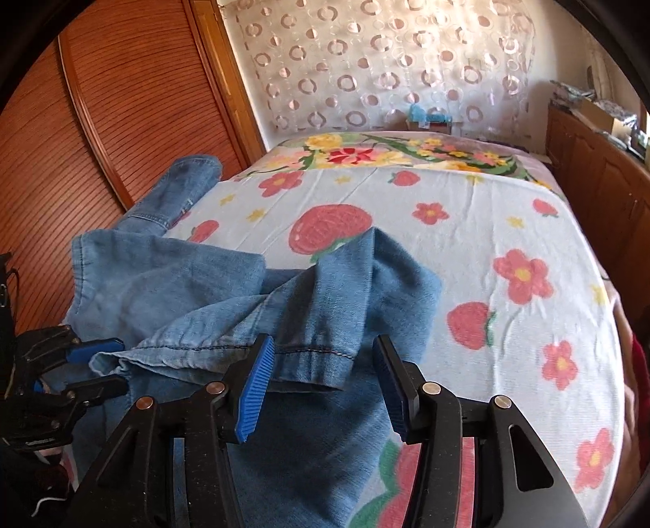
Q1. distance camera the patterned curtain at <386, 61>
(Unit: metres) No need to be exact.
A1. 1.3 m.

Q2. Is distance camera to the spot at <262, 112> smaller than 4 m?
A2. Yes.

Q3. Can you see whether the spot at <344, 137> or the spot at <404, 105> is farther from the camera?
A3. The spot at <404, 105>.

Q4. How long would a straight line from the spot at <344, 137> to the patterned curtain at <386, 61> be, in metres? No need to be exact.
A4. 0.8 m.

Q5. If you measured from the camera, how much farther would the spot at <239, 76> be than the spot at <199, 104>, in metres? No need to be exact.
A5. 0.7 m.

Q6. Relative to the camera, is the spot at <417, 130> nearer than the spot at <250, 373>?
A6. No.

